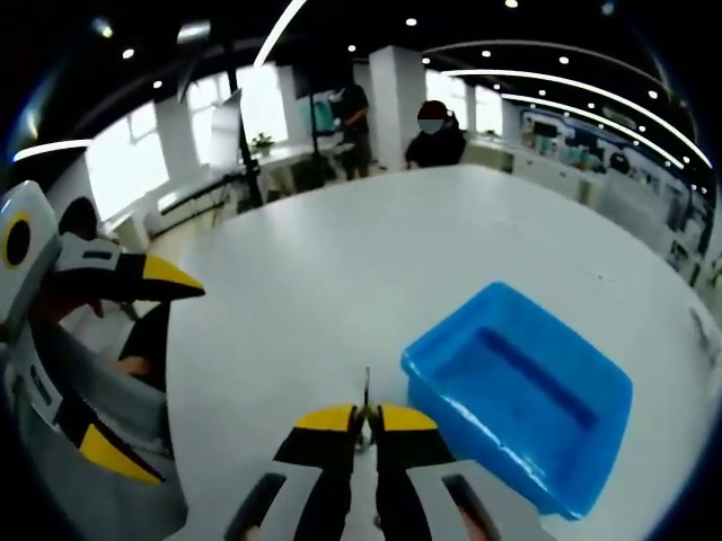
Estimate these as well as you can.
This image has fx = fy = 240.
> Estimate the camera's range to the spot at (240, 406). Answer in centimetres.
16.8
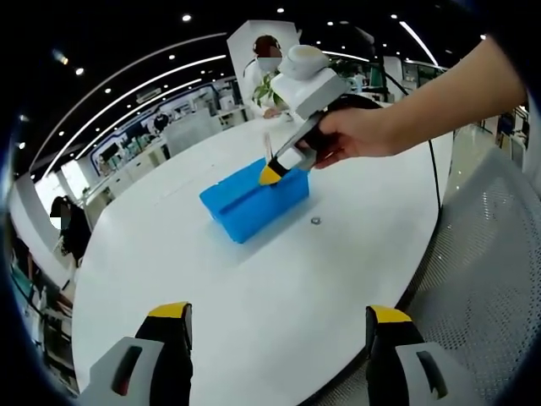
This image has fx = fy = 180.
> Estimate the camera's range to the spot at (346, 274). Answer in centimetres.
19.4
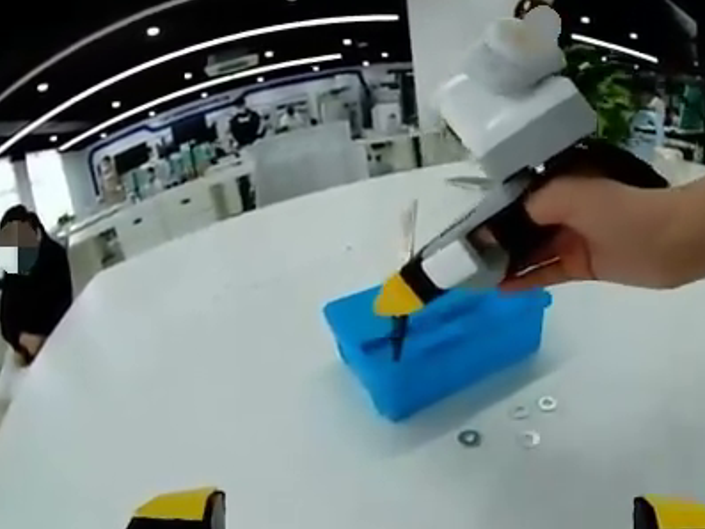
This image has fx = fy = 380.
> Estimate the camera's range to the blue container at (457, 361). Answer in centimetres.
26.2
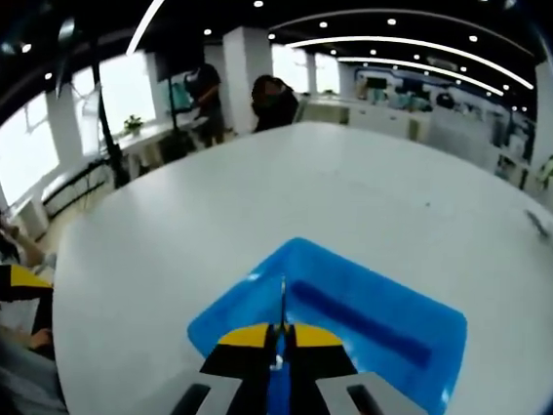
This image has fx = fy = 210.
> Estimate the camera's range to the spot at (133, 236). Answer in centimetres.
29.1
